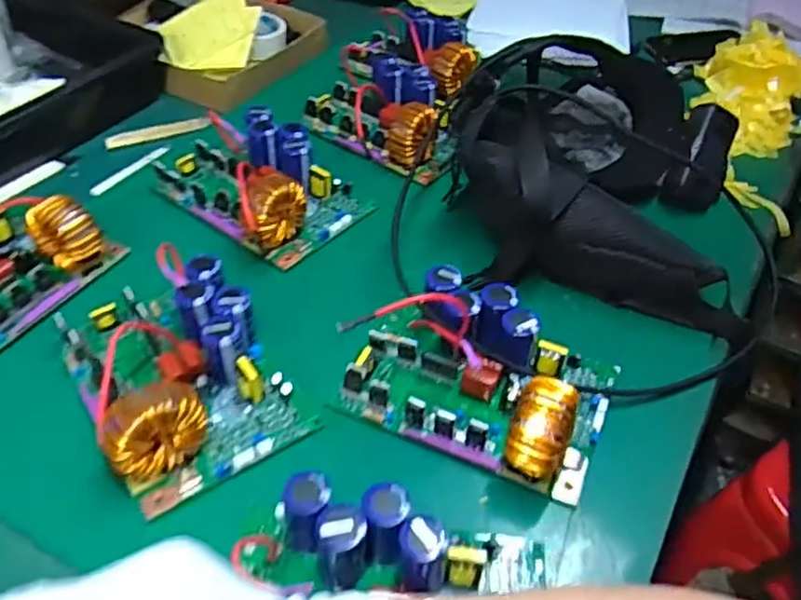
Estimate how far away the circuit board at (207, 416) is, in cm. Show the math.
Endpoints: (157, 246), (271, 456)
Physical span ~ 17.7 cm
Span in the image = sqrt((271 - 157)**2 + (456 - 246)**2) = 239 px
Focal length ~ 700 px
Depth = focal length * physical span / span in the image = 700 * 17.7 / 239 = 51.8 cm
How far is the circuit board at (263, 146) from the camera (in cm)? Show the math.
Endpoints: (212, 116), (324, 246)
Physical span ~ 16.9 cm
Span in the image = sqrt((324 - 212)**2 + (246 - 116)**2) = 172 px
Depth = focal length * physical span / span in the image = 700 * 16.9 / 172 = 68.8 cm
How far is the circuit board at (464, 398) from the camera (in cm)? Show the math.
Endpoints: (363, 320), (605, 422)
Physical span ~ 19.9 cm
Span in the image = sqrt((605 - 363)**2 + (422 - 320)**2) = 263 px
Depth = focal length * physical span / span in the image = 700 * 19.9 / 263 = 53.0 cm
